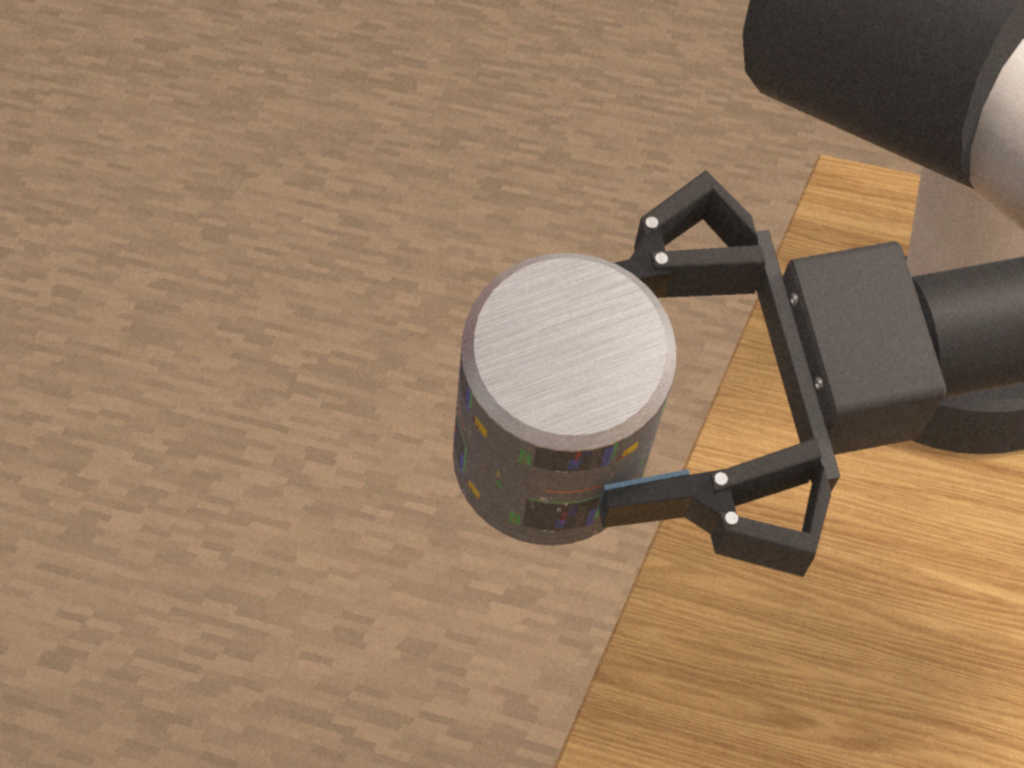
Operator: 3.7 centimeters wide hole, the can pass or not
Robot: No.
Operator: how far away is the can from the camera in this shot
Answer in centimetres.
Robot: Around 74.8 centimeters.
